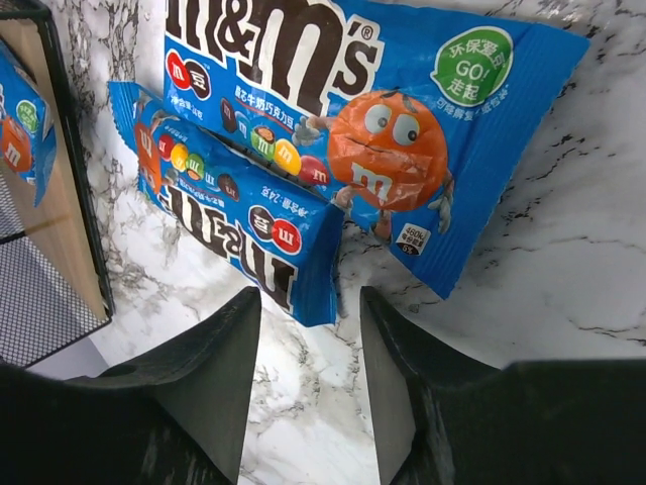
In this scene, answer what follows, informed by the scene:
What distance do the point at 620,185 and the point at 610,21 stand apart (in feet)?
0.108

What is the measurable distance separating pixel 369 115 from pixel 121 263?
292 millimetres

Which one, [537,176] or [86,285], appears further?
[86,285]

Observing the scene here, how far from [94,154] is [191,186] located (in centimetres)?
14.6

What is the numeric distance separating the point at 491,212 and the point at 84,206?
30.6 centimetres

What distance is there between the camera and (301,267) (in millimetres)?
140

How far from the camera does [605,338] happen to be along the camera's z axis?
102 millimetres

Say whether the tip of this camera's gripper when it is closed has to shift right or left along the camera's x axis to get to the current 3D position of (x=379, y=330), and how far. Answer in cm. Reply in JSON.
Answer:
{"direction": "right", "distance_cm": 1.9}

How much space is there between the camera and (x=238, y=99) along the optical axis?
120 mm

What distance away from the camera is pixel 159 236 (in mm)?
251

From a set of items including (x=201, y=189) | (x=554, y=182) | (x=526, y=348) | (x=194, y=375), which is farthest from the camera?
(x=201, y=189)

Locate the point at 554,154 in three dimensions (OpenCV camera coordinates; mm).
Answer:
(53, -21, 91)

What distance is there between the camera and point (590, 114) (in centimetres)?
8.3

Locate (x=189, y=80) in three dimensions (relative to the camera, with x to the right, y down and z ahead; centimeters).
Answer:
(-4.8, -5.7, 13.7)

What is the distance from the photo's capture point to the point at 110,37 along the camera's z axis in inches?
7.33

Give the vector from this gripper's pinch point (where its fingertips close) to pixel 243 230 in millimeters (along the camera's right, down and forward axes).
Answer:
(-25, -25, 3)

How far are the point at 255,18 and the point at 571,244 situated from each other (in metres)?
0.100

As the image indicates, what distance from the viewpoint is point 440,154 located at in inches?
3.67

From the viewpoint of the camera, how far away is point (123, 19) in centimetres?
17.2

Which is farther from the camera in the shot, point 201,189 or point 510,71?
point 201,189

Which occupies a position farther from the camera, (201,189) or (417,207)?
(201,189)

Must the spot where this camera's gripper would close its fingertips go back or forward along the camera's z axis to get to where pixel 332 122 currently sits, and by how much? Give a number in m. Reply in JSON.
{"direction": "back", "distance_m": 0.047}

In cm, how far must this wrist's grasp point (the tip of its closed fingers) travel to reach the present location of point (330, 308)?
1.8

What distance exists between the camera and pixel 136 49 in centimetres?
17.7

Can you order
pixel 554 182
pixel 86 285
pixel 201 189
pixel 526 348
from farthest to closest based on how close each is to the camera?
pixel 86 285 > pixel 201 189 > pixel 526 348 > pixel 554 182

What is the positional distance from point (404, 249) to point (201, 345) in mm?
58

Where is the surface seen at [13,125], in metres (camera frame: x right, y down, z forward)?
(-0.172, -0.065, 0.216)
